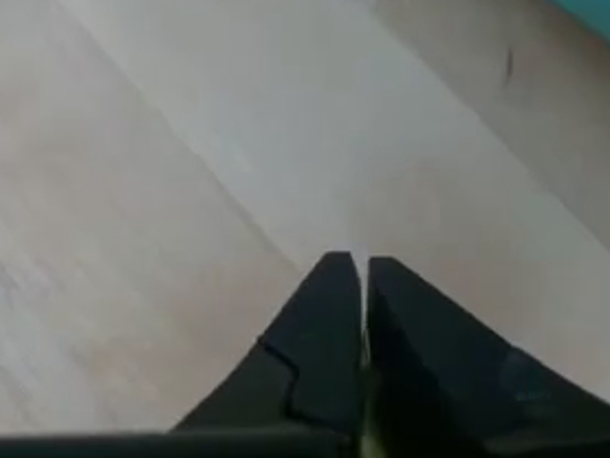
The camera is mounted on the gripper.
The depth at the point at (7,313) is fifteen centimetres.
The point at (146,159) lies at roughly fifteen centimetres from the camera.
A string stretched from the point at (606,357) to the point at (263,304) would measure seven centimetres.
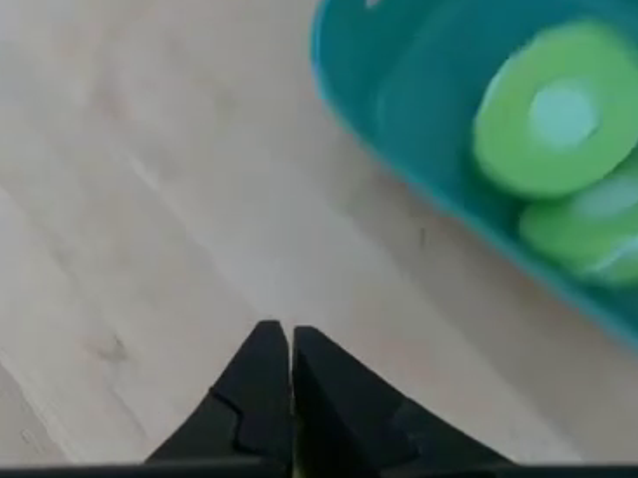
The depth at the point at (251,442) is six centimetres.
The point at (315,273) lies at roughly twenty centimetres from the camera.
A string stretched from the point at (468,258) to the point at (54,324) would measure fifteen centimetres.
